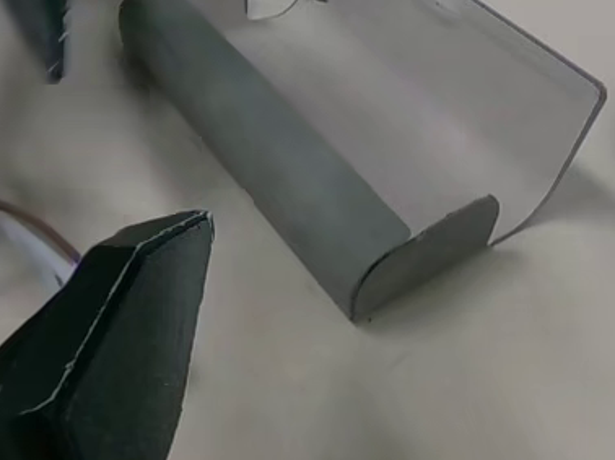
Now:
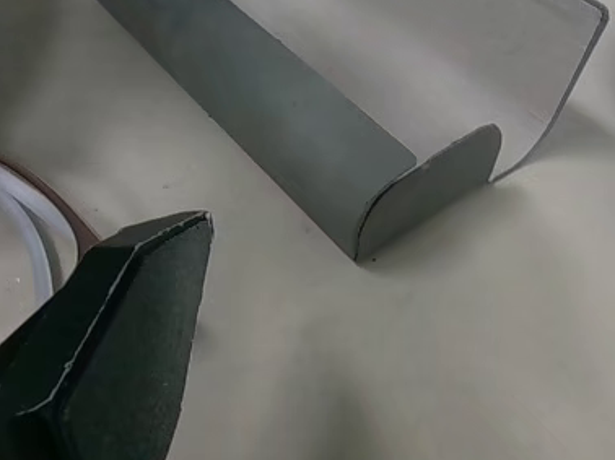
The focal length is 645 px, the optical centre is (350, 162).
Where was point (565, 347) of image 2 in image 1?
[548, 415]
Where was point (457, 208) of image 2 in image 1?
[455, 271]
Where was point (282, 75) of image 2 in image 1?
[292, 140]
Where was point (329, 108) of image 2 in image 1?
[334, 174]
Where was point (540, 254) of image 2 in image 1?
[533, 320]
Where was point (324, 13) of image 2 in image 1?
[342, 67]
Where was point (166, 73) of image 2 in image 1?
[188, 125]
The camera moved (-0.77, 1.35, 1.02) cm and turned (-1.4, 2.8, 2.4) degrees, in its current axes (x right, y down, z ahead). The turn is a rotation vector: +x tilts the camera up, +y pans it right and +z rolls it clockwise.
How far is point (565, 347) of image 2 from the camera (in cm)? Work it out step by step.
Same point in image 1: (548, 415)
Lens distortion: small
With the camera's turn undone = (548, 415) rotated by (1.4, -2.8, -2.4) degrees = (522, 386)
Shift in x = 522 − 565 = -43 px
Pixels from centre = 522 − 350 = 172 px
Depth = (focal length × move right − pixels from centre × move ahead) / shift = (645 × (-0.77) − 172 × 1.02) / (-43) = (-496.65 − 175.44) / (-43) = -672.09 / (-43) = 15.6 cm
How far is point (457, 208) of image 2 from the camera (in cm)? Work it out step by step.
Same point in image 1: (455, 271)
Lens distortion: small
With the camera's turn undone = (455, 271) rotated by (1.4, -2.8, -2.4) degrees = (427, 250)
Shift in y = 250 − 208 = 42 px
Pixels from centre = 250 − 162 = 88 px
Depth = (focal length × move down − pixels from centre × move ahead) / shift = (645 × 1.35 − 88 × 1.02) / 42 = (870.75 − 89.76) / 42 = 780.99 / 42 = 18.6 cm
